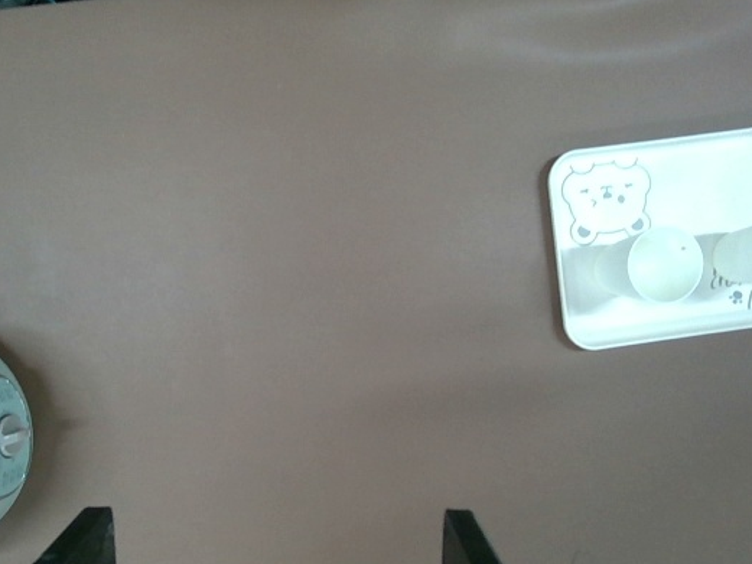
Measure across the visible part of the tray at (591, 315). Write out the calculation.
Physical size ≈ 22.4 cm
Edge pixels: (655, 141), (680, 338)
Apparent size = √((680 − 655)² + (338 − 141)²) = 199 px
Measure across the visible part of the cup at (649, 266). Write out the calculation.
Physical size ≈ 7.0 cm
Edge pixels: (649, 230), (649, 300)
Apparent size = 300 − 230 = 70 px
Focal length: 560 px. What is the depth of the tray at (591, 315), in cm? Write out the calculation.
Distance from the camera = focal length × physical size / apparent size = 560 × 22.4 / 199 = 63.0 cm
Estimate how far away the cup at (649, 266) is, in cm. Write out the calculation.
Distance from the camera = focal length × physical size / apparent size = 560 × 7.0 / 70 = 56.0 cm
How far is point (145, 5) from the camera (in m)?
0.596
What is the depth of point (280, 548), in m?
0.629
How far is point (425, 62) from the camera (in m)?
0.610
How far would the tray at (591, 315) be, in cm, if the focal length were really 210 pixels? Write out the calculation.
Distance from the camera = focal length × physical size / apparent size = 210 × 22.4 / 199 = 23.6 cm
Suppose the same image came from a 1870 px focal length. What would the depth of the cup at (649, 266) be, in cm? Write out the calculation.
Distance from the camera = focal length × physical size / apparent size = 1870 × 7.0 / 70 = 187.0 cm
